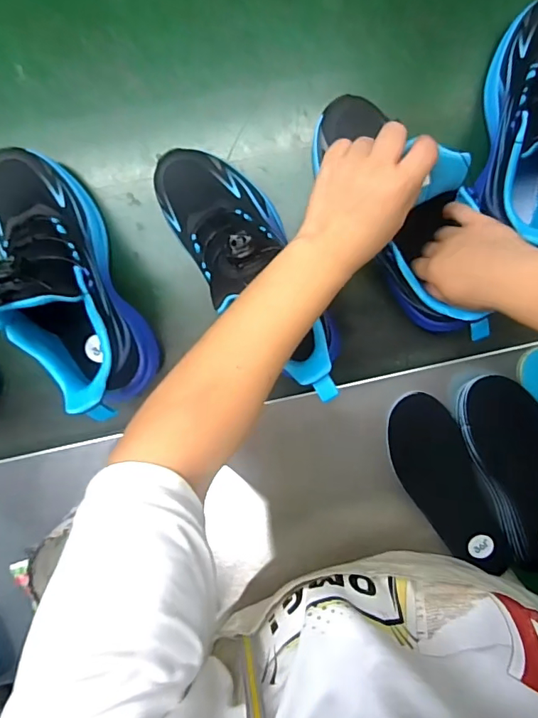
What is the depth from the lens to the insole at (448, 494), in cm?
50.4
